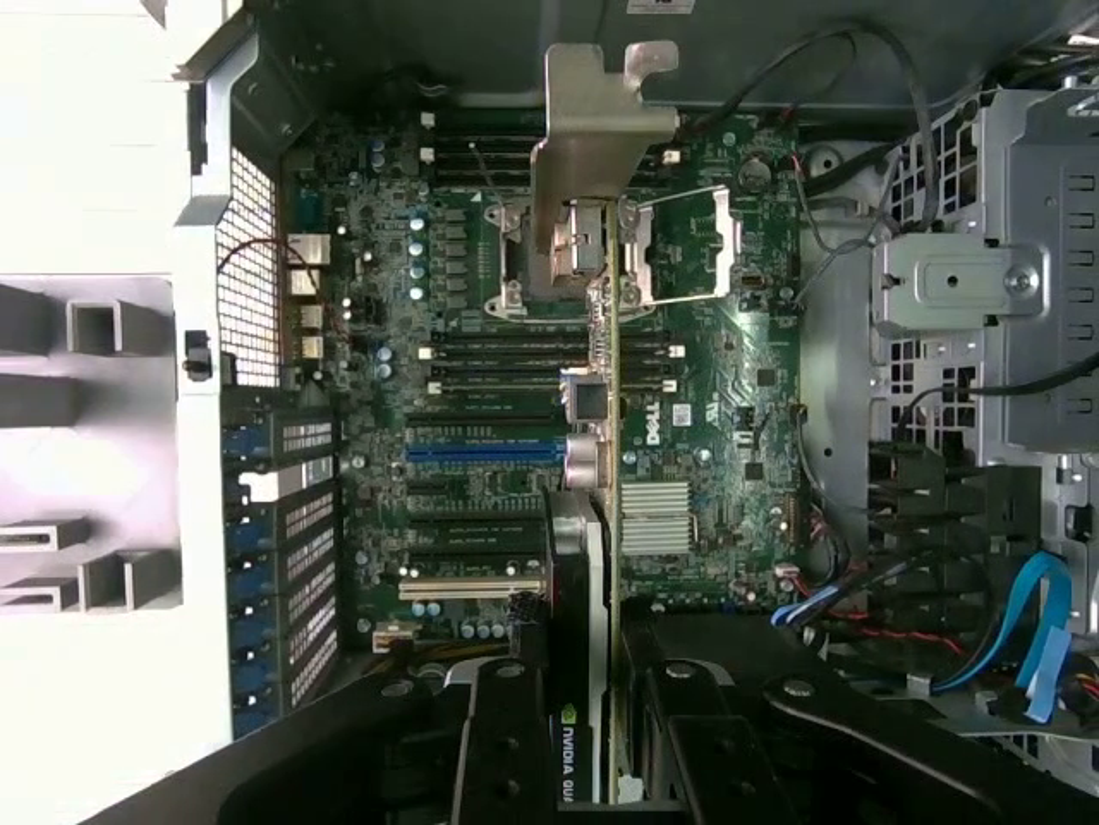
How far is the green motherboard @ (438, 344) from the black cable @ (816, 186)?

Approx. 0.261 m.

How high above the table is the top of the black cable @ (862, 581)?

Approx. 0.120 m.

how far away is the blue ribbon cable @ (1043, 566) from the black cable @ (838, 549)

Approx. 0.124 m.

